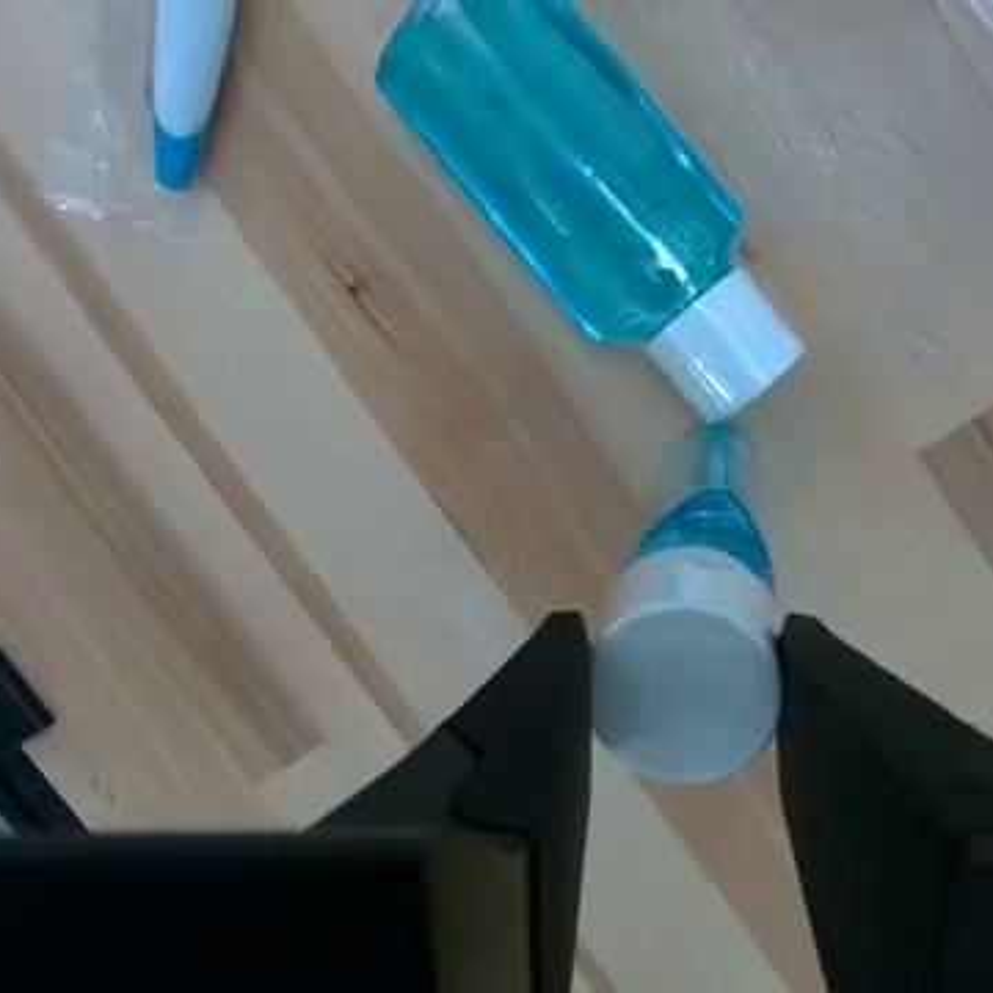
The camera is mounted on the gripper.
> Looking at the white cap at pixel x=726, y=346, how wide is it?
Best guess: 0.9 inches.
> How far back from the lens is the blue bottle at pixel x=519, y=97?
6.1 inches.
